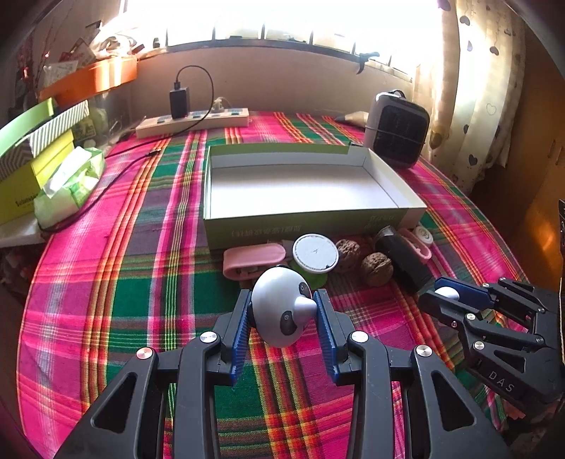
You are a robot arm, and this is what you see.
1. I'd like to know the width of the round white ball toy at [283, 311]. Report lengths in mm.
32 mm
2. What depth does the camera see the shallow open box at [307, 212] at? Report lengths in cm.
17.7 cm
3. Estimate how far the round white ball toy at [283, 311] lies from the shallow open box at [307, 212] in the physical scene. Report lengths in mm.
98 mm
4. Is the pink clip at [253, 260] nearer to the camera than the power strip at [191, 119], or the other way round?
the pink clip
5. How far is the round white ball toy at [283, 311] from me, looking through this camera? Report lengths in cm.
10.0 cm
